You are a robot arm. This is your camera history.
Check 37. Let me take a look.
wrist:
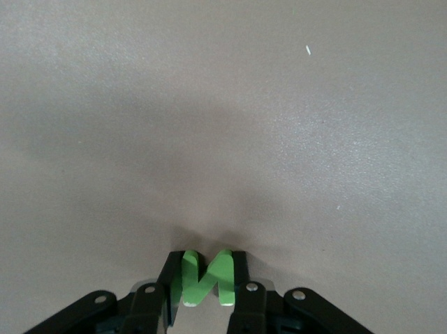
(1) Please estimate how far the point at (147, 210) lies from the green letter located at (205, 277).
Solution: 4.9 cm
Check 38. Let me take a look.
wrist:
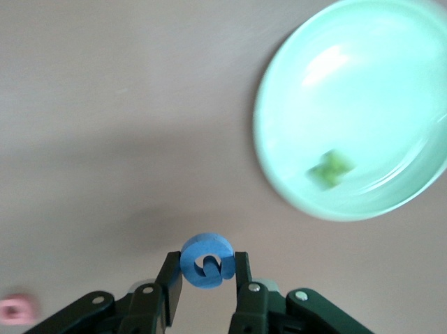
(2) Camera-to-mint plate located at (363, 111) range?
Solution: 25.9 cm
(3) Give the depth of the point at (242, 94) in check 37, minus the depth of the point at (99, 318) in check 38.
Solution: 4.0 cm
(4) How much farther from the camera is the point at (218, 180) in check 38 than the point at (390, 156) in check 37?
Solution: 12.5 cm
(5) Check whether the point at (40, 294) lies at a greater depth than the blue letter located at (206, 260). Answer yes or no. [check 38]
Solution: yes
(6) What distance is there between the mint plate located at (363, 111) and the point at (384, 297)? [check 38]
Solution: 22.8 cm
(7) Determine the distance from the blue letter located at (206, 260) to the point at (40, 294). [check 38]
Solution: 24.7 cm
